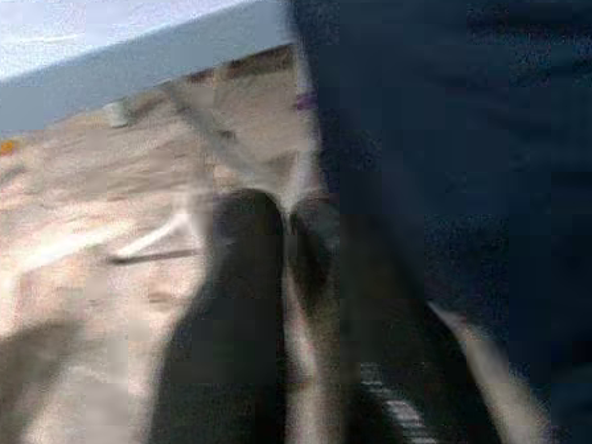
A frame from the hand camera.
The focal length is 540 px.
**Work out how far the spot at pixel x=130, y=5 is from the spot at pixel x=99, y=345. (Unit: mm)**
783 mm.

**Tell me if the spot at pixel x=33, y=50 is nearer to the camera than 600 mm.**
Yes.

**Where along the depth axis is the spot at pixel x=79, y=74, counting from the camera, in mm?**
352 mm.

**How far do you reckon the spot at pixel x=227, y=12 is from the spot at pixel x=57, y=379, in mm?**
860 mm.

